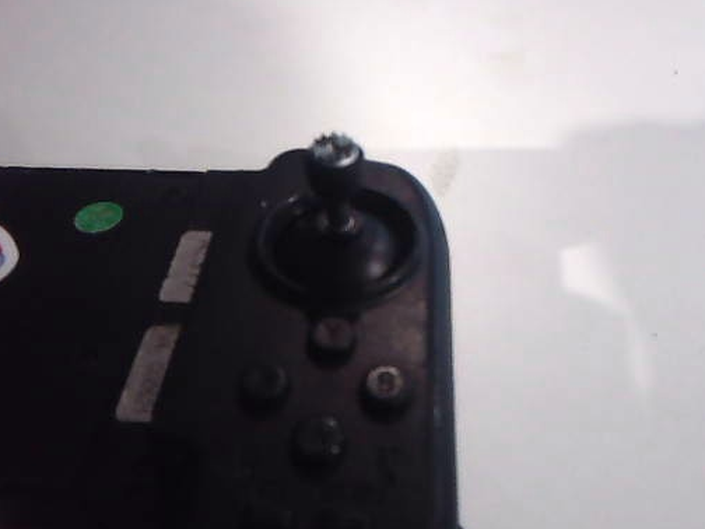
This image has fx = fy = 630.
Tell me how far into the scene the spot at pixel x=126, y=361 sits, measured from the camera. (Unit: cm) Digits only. 11.5
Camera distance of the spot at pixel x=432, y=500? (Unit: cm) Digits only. 8.3
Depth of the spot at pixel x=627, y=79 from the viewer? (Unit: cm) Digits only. 21.0
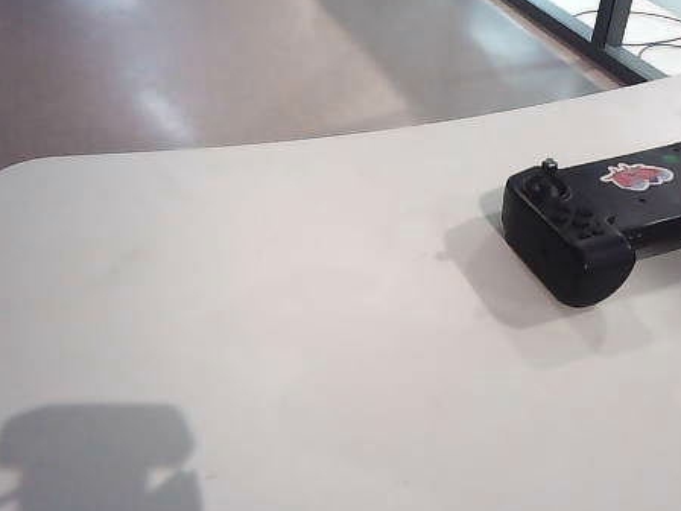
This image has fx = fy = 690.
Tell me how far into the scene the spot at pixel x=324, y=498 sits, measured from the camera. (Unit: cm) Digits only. 32.8
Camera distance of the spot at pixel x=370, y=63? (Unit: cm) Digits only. 254.8
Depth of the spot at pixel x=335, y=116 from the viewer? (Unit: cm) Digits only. 222.9
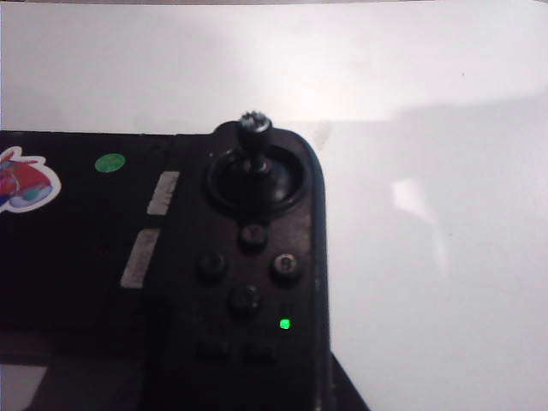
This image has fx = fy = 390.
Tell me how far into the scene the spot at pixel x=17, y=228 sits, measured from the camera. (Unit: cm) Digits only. 12.1
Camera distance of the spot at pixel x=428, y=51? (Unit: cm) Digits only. 22.4
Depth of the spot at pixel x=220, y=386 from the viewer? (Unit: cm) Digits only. 7.9
